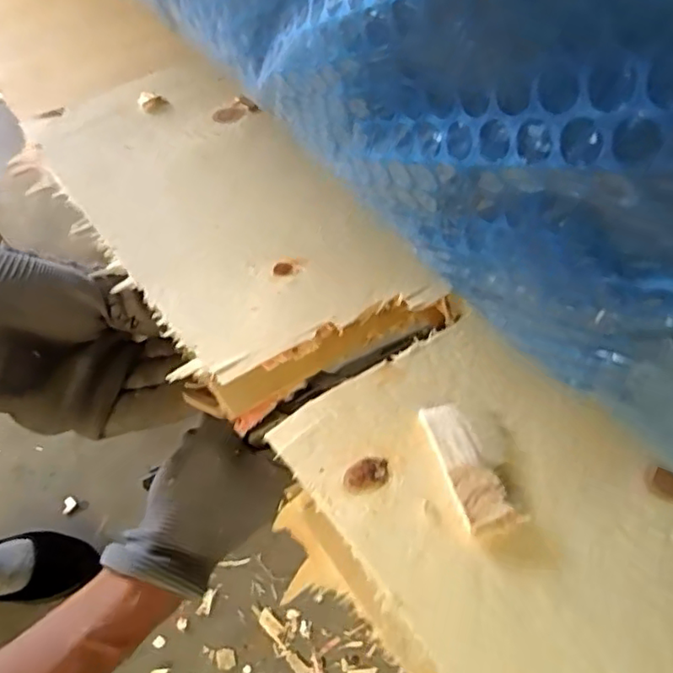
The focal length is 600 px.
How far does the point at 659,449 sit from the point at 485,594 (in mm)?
68

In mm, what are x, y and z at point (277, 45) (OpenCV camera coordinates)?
(-18, -91, 189)

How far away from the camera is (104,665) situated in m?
0.269

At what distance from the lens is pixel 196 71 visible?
0.380 meters

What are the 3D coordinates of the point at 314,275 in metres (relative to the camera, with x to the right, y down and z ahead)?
(-0.010, -0.028, 0.272)

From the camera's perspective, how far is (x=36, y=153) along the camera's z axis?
336 millimetres

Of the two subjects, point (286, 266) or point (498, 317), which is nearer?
point (498, 317)

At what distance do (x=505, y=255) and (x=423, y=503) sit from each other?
0.090 metres

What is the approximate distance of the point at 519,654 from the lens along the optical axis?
17.4cm

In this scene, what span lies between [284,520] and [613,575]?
133 millimetres

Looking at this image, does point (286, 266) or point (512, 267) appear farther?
point (286, 266)

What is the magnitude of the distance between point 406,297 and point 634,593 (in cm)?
13.6

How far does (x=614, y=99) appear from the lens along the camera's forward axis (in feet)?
0.347

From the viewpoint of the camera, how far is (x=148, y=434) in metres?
0.981

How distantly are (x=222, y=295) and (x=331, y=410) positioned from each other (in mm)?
78

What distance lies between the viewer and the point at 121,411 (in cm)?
27.8

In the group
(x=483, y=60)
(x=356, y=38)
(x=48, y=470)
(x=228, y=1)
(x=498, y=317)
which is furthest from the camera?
(x=48, y=470)

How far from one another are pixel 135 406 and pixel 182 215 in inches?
3.87

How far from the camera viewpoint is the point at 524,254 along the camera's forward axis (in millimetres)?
148

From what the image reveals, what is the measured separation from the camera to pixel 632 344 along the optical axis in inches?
5.40

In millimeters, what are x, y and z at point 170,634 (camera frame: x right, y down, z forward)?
(-214, 385, 777)

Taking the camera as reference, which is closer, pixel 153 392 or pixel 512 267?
pixel 512 267

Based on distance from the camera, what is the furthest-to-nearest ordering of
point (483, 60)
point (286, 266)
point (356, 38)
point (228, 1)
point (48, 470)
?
point (48, 470) > point (286, 266) > point (228, 1) > point (356, 38) > point (483, 60)
